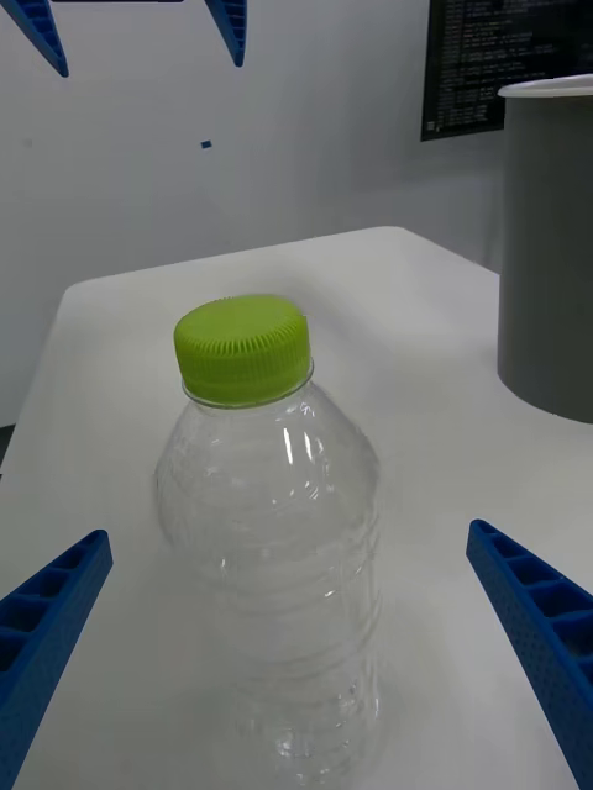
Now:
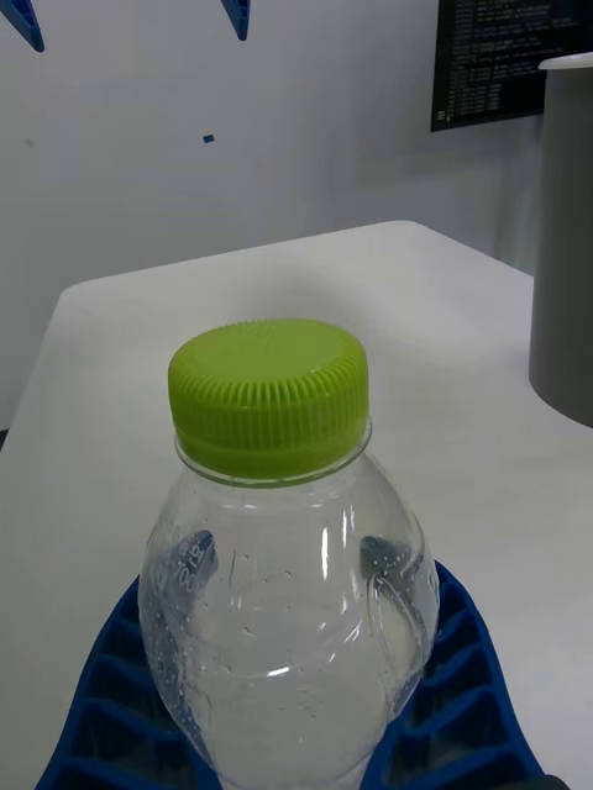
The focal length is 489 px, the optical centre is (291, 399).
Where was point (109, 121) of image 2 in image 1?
[110, 125]
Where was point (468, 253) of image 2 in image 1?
[450, 258]
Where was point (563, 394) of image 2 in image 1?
[524, 382]
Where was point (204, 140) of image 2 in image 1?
[201, 145]
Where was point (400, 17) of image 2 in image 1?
[393, 32]
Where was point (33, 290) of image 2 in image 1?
[32, 288]
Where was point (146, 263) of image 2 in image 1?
[143, 263]
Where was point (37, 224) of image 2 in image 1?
[37, 223]
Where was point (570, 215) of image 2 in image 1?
[525, 224]
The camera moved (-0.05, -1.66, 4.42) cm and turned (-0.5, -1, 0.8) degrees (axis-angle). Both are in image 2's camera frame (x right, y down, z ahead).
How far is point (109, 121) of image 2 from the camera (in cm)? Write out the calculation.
Same point in image 1: (110, 125)
Lens distortion: small
Corrected for the turn = (110, 125) rotated by (0.5, 1, -0.8) degrees = (115, 124)
Shift in x = 115 - 109 = 6 px, too small to triangulate
Estimated depth ~ 135.0 cm
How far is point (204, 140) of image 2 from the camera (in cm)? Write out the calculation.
Same point in image 1: (201, 145)
Lens distortion: small
Corrected for the turn = (201, 145) rotated by (0.5, 1, -0.8) degrees = (206, 142)
Shift in x = 206 - 204 = 2 px, too small to triangulate
Estimated depth ~ 145.3 cm
